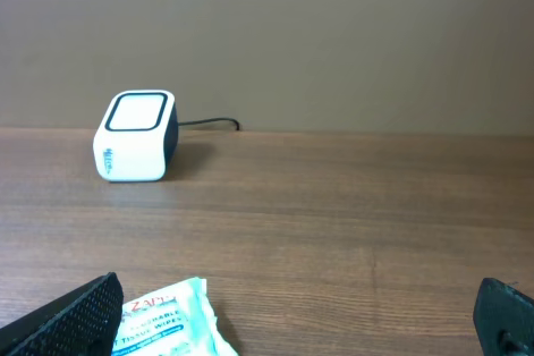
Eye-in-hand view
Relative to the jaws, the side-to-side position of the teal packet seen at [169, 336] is 87 millimeters to the left.
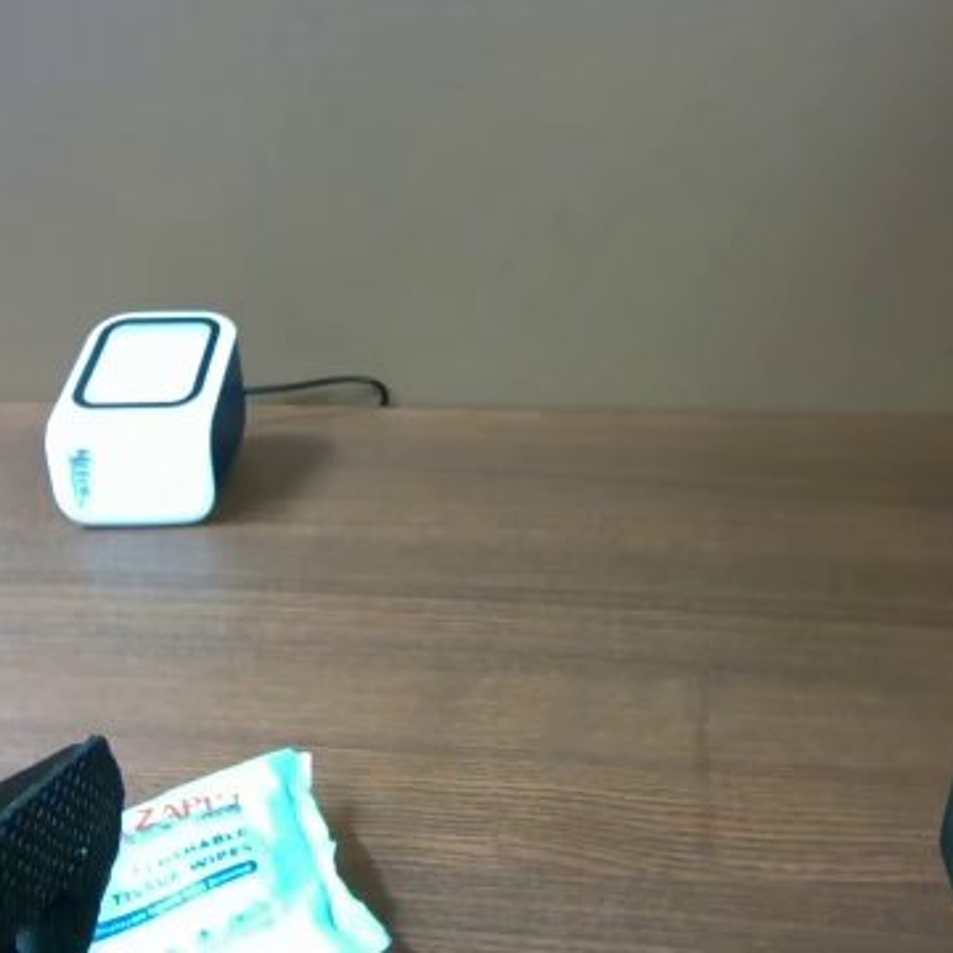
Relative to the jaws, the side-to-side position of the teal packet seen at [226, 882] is 89 millimeters to the left.
